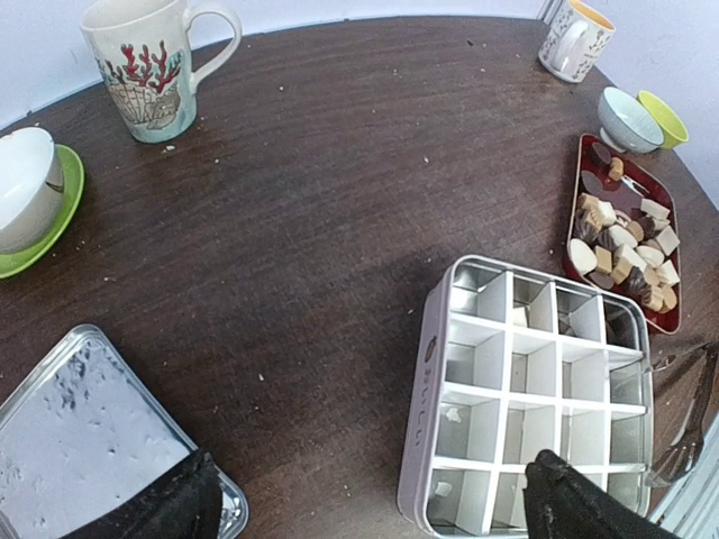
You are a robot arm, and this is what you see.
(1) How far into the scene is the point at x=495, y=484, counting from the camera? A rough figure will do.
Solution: The z-distance from the camera to the point at x=495, y=484 is 193 millimetres.
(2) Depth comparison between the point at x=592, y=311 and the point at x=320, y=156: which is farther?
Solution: For the point at x=592, y=311 versus the point at x=320, y=156, the deeper object is the point at x=320, y=156.
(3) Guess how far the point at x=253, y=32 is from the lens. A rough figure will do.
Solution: The distance from the camera to the point at x=253, y=32 is 435 millimetres.
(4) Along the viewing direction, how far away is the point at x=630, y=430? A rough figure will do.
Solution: The point at x=630, y=430 has a depth from the camera of 235 millimetres.
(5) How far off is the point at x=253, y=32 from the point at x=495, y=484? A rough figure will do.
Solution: A string stretched from the point at x=495, y=484 to the point at x=253, y=32 would measure 578 millimetres.
